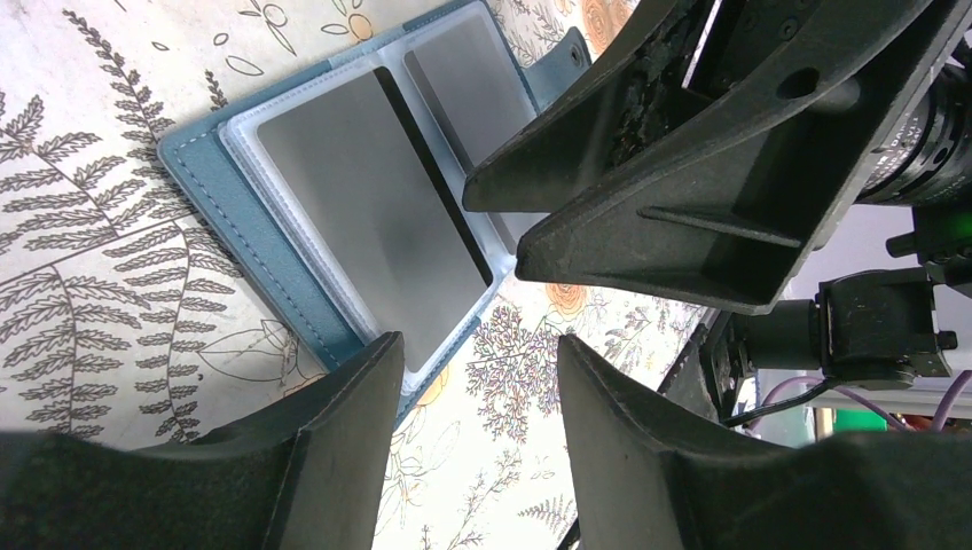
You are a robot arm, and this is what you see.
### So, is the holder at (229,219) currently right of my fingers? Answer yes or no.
No.

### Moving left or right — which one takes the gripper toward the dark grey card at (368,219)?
Left.

